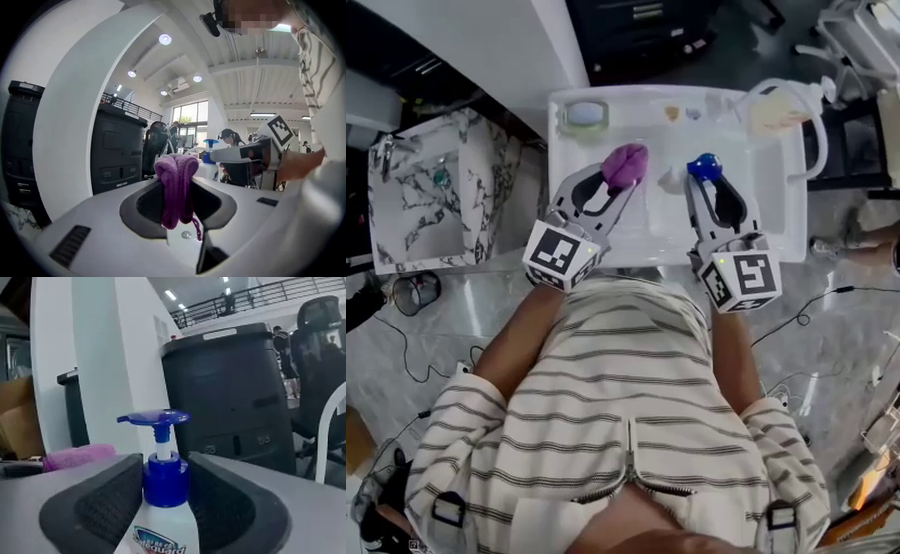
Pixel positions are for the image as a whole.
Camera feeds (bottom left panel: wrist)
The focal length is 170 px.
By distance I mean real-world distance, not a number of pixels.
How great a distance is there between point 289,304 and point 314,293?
101.8 cm

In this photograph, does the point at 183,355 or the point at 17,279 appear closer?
the point at 183,355

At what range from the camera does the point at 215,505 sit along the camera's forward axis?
95 millimetres

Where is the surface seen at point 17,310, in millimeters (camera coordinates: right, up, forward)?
(-2332, 1399, 1664)

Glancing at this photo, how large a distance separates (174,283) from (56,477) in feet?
21.148

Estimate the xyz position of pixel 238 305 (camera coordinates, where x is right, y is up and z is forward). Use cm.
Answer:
(221.1, 343.3, 465.6)

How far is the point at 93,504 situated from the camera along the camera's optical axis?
0.074m

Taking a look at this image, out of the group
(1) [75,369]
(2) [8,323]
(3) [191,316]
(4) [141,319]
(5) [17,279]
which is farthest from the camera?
(3) [191,316]

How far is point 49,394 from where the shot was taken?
3.538 feet

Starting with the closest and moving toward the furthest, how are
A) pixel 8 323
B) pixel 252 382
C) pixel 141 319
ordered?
pixel 141 319 → pixel 252 382 → pixel 8 323

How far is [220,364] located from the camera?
65.2 cm

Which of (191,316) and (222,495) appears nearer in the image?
(222,495)

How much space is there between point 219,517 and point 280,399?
0.725m

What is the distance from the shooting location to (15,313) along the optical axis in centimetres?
168.1

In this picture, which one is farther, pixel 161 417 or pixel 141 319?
pixel 141 319

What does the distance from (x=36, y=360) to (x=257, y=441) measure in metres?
1.426

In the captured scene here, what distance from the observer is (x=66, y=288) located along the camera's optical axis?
107.6cm

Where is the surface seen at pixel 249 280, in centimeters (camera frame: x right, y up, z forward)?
(264.9, 424.0, 427.4)

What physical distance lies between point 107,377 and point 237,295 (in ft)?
19.573

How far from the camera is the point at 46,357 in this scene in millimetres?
1029

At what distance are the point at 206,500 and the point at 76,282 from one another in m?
0.704

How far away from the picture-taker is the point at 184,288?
4.977 metres

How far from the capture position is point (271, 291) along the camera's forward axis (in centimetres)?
402.9
